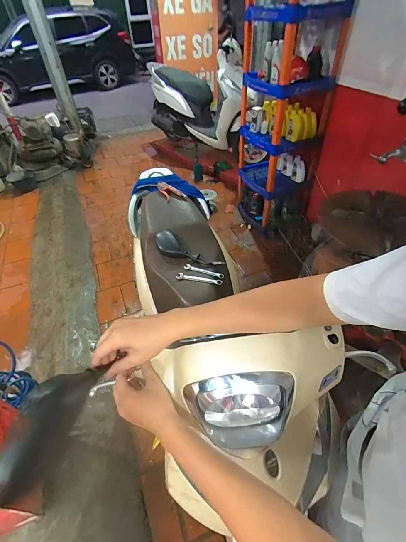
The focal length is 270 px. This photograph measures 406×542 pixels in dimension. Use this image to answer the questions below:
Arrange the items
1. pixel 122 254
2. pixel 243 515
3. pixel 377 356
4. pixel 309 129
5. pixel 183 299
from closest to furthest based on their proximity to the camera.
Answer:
1. pixel 243 515
2. pixel 377 356
3. pixel 183 299
4. pixel 309 129
5. pixel 122 254

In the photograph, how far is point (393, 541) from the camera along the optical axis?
0.276 m

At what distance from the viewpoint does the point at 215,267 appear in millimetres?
1052

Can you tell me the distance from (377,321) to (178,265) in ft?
2.554

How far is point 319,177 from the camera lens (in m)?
2.115

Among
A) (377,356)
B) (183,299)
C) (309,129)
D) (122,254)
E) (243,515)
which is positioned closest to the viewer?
(243,515)

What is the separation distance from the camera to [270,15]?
1481mm

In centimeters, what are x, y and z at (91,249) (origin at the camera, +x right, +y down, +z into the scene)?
(-97.0, -18.5, 237.3)

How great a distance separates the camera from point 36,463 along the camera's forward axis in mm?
1133

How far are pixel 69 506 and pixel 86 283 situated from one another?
4.364 ft

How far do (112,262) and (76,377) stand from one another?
1979mm

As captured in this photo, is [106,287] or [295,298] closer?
[295,298]

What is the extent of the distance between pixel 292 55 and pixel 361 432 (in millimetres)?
2071

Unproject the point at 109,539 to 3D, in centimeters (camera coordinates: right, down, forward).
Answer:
(-36.3, 104.5, 106.6)

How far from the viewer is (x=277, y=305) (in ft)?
1.422

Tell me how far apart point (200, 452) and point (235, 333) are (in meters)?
0.183

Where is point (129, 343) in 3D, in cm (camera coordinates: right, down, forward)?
(-11.3, 11.2, 42.1)

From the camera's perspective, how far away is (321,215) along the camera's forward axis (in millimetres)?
1229

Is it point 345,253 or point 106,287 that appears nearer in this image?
point 345,253

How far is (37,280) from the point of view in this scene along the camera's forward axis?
2058 millimetres

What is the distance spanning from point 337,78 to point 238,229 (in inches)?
48.84

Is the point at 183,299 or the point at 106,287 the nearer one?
the point at 183,299

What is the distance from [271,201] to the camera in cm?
216.9
